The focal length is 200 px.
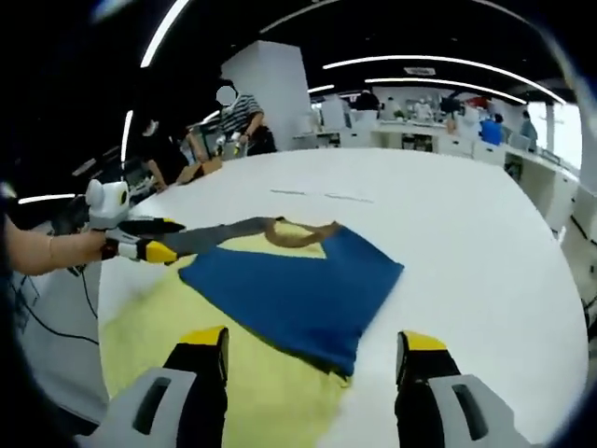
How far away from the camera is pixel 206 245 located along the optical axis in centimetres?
34.2

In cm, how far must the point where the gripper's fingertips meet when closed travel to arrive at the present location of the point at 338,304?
6.4

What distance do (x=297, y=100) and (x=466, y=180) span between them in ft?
10.267

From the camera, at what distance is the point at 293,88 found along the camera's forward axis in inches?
99.54

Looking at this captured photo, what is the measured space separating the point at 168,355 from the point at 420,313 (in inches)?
11.08

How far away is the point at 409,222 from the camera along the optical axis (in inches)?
11.71

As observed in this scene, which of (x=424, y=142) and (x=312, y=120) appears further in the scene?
(x=424, y=142)

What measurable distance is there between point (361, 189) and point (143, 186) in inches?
206.14

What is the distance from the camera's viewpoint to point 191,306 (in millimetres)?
221

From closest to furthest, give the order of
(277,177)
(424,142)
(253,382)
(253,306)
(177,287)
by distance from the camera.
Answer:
(253,382) < (253,306) < (177,287) < (277,177) < (424,142)

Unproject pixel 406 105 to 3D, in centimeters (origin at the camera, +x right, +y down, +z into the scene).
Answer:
(291.0, -399.7, 435.9)

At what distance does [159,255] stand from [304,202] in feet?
1.031

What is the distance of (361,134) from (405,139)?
2.922m

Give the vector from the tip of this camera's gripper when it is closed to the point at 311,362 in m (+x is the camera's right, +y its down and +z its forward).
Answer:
(-0.009, 0.051, 0.019)

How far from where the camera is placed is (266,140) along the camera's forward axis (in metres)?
1.608

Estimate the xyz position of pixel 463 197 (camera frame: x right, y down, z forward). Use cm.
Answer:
(35.1, -9.4, 34.1)

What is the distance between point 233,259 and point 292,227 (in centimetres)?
11.2

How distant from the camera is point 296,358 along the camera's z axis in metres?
0.151

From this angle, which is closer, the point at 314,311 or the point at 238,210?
the point at 314,311

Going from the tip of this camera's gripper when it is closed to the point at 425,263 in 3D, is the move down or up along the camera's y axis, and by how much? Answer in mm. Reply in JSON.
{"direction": "up", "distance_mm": 24}

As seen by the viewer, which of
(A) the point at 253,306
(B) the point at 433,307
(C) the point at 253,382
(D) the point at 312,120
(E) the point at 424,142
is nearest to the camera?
(C) the point at 253,382

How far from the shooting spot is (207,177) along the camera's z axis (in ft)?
3.475

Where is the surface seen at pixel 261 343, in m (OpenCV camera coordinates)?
(-0.046, 0.101, 0.170)

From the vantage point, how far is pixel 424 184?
42.2 centimetres

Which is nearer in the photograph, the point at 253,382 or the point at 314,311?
the point at 253,382

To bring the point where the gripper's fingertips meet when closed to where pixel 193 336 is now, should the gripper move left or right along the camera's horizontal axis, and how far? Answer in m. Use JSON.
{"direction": "left", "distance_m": 0.073}

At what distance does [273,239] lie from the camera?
317 millimetres
